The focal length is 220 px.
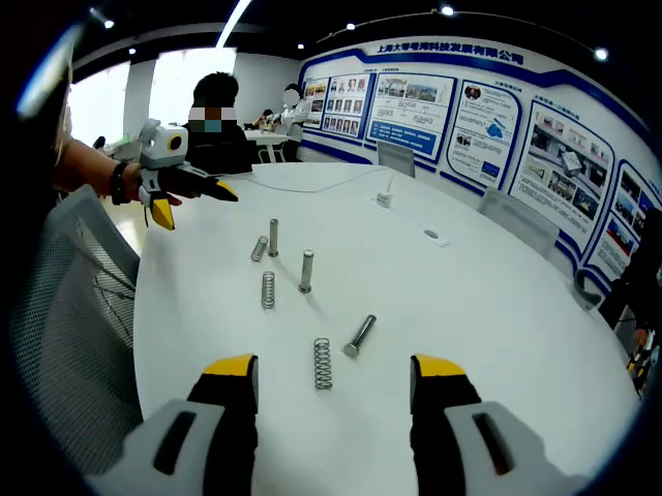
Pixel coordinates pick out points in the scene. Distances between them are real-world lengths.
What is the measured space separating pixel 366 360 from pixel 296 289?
12.5 cm

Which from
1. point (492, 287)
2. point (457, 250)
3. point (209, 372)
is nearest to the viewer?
point (209, 372)

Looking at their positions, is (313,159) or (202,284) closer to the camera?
(202,284)

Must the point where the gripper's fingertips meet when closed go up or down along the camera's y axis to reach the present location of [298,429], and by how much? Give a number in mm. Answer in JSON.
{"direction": "down", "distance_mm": 82}

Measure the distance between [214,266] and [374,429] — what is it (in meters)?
0.285

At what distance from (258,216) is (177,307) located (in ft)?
0.861

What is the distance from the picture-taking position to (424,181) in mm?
2241

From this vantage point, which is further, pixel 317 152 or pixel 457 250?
pixel 317 152

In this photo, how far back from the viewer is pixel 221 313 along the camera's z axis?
0.722ft

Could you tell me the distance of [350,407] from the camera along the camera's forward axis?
6.33 inches

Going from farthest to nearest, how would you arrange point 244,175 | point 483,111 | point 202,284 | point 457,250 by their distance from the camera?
point 483,111 → point 244,175 → point 457,250 → point 202,284

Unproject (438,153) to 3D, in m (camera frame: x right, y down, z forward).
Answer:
(1.112, -1.106, 1.987)

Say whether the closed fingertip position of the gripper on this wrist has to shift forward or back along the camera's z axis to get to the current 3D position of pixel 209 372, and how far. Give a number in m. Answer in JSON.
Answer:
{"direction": "back", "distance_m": 0.048}

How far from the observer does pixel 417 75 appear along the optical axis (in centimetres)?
179.3

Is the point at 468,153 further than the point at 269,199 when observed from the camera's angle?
Yes

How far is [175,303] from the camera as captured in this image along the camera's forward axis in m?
0.212

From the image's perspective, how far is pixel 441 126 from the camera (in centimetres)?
183.6

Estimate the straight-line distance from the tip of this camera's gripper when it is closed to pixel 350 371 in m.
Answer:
0.086

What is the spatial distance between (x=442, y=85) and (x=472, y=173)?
1064 millimetres

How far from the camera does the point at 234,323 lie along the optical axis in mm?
213

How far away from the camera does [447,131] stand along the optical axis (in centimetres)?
180.5

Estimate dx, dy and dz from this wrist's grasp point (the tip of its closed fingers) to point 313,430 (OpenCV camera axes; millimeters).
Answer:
(-22, 84, 13)

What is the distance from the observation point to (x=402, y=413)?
0.158m

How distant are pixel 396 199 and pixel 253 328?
0.612 metres

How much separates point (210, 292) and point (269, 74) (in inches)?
191.11

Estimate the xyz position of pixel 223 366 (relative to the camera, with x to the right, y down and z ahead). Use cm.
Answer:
(-5.3, 5.3, 8.5)

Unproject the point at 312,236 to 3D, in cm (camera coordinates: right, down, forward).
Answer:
(-4.0, -3.6, 39.6)
